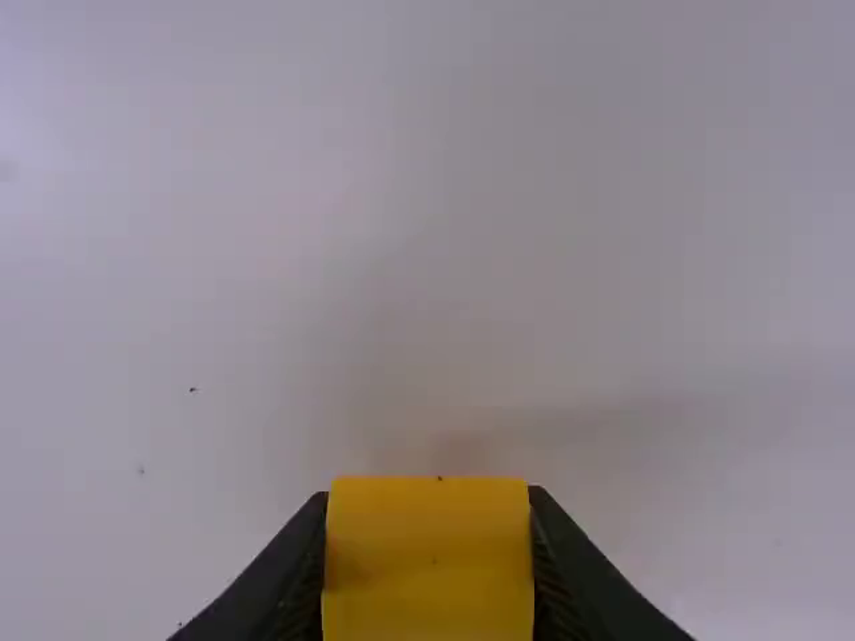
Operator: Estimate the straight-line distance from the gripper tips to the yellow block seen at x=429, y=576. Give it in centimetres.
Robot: 2.0
